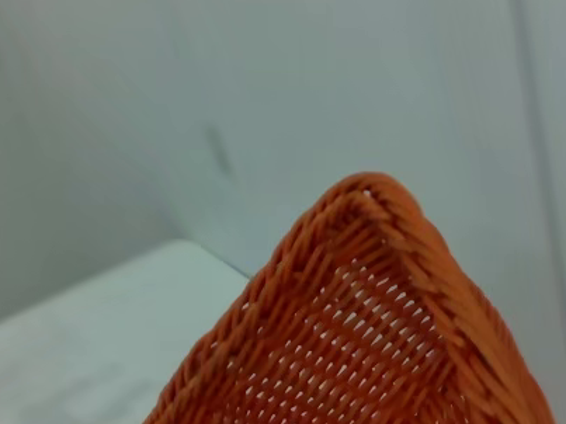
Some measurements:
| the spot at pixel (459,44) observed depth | 37 cm |
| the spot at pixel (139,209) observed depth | 101 cm |
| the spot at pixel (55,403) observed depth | 73 cm |
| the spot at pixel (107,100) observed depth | 91 cm |
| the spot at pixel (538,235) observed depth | 38 cm |
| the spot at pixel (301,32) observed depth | 50 cm |
